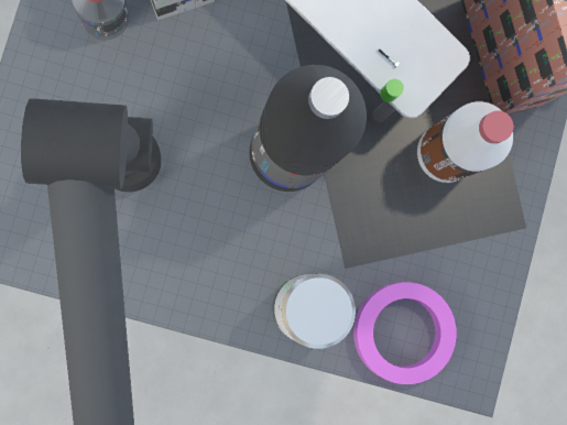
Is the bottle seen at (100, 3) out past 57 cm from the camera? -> yes
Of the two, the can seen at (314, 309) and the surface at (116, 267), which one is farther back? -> the can seen at (314, 309)
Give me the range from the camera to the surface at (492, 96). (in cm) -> 103.3 cm
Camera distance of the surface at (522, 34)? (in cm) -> 91.2 cm
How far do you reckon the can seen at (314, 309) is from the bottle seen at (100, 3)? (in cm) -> 37.2 cm
